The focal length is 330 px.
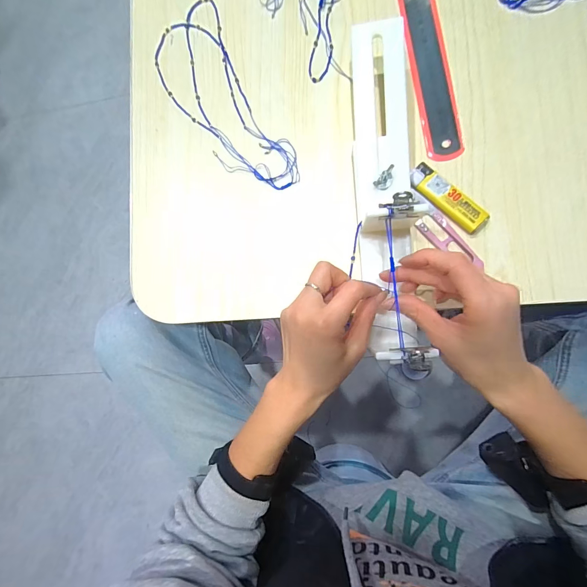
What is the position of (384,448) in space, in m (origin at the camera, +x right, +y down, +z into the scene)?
(0.210, 0.368, 0.759)

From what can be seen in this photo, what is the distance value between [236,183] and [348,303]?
0.194 meters

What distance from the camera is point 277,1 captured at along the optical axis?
1.274 feet

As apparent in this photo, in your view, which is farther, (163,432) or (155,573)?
(163,432)

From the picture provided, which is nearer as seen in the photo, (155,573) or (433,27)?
(155,573)

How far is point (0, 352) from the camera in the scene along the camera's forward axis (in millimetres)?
893

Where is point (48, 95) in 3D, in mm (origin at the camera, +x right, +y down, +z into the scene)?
(-751, -596, 1014)

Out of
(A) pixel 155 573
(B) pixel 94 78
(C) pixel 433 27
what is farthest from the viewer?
(B) pixel 94 78

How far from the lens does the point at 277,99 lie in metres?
0.372

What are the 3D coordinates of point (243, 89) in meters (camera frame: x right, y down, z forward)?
(-0.057, -0.220, 0.377)

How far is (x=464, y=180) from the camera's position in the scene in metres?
0.336

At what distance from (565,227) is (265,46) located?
0.355 metres

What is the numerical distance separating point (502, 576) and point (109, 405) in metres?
0.871

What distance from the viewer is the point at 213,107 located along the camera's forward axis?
37.8 cm

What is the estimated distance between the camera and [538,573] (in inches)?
11.61

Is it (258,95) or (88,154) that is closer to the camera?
(258,95)

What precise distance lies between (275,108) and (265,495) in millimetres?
399

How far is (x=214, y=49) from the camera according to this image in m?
0.388

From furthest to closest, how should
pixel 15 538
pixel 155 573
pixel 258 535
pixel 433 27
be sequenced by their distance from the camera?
pixel 15 538 → pixel 433 27 → pixel 258 535 → pixel 155 573

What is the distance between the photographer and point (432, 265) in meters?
0.250

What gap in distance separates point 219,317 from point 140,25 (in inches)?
14.04

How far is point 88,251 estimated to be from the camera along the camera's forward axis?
919 mm

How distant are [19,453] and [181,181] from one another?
0.997 m
